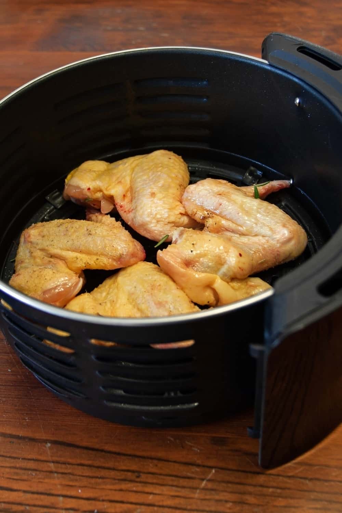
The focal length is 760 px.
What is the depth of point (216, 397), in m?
0.45
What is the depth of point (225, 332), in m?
0.41
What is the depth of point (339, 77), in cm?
50.6
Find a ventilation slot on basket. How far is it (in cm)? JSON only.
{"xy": [143, 363], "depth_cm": 50.4}
